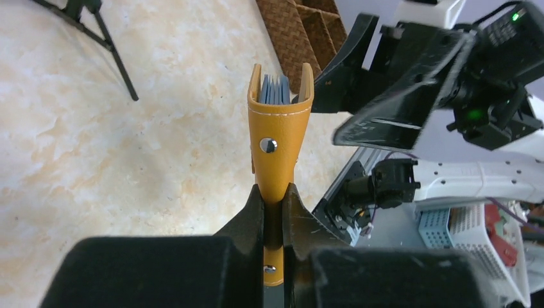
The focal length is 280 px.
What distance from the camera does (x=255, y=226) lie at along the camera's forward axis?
0.090 m

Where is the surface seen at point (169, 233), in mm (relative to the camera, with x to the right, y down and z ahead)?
(-129, 96, 332)

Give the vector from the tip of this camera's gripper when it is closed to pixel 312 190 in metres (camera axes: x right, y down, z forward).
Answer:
(0.069, 0.051, 0.393)

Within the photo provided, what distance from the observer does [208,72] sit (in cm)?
43.6

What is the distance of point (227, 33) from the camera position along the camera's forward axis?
48.9cm

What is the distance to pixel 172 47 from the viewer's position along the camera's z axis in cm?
40.1

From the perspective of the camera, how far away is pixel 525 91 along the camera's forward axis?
11.55 inches

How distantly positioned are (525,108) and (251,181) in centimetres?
36.6

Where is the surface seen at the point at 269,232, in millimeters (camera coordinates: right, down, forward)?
(-3, 35, 125)

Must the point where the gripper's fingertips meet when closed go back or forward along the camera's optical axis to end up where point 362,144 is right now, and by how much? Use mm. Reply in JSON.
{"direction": "forward", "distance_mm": 74}

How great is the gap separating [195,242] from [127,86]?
0.351 metres

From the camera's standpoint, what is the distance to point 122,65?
318mm

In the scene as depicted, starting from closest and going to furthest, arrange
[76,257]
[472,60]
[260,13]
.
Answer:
[76,257]
[472,60]
[260,13]

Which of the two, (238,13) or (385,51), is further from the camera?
(238,13)

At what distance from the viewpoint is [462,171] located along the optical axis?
1.566 feet

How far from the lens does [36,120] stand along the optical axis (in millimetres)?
270

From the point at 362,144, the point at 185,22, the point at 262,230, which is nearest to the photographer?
the point at 262,230

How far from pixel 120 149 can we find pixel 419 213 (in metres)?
0.861

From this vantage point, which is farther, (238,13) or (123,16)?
(238,13)

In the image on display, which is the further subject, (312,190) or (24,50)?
(312,190)

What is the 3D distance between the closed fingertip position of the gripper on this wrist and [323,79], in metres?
0.156

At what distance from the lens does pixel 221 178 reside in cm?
40.4

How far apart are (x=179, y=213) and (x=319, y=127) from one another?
0.372 meters

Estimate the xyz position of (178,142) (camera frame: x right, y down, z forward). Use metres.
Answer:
(-0.131, -0.015, 0.371)

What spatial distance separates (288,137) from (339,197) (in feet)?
1.649

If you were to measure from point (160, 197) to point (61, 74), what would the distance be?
0.170 m

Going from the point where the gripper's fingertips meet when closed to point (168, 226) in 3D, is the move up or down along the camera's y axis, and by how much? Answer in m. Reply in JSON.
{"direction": "down", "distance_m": 0.069}
